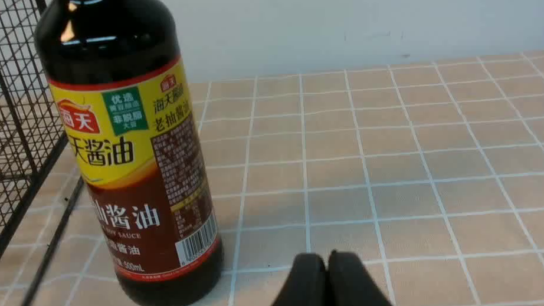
The depth at the tall bottle @ (125, 138) is 24.9cm.
The spot at pixel (487, 298) and the tall bottle @ (125, 138) are 23.5cm apart.
Between the spot at pixel (521, 168) and the spot at pixel (304, 110), the nearer to the camera turns out to be the spot at pixel (521, 168).
A string stretched from the spot at pixel (9, 174) to the spot at pixel (336, 305) would measure 43.3cm.
From the camera's viewpoint, the farther of the spot at pixel (487, 298) and the spot at pixel (336, 305) is the spot at pixel (487, 298).
From where the picture was taken, the spot at pixel (9, 174) is about 46.1cm away.
